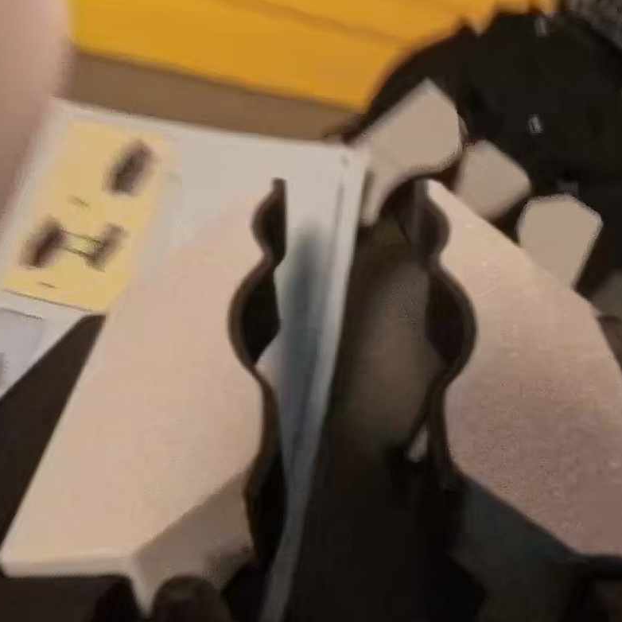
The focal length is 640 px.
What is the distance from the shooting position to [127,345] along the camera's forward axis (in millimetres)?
92

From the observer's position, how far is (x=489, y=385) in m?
0.08

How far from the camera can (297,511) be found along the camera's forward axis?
198mm

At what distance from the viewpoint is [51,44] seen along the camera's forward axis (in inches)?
13.65

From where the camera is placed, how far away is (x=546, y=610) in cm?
6.0

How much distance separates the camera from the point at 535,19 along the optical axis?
22.1 cm

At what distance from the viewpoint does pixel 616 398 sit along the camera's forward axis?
80 mm
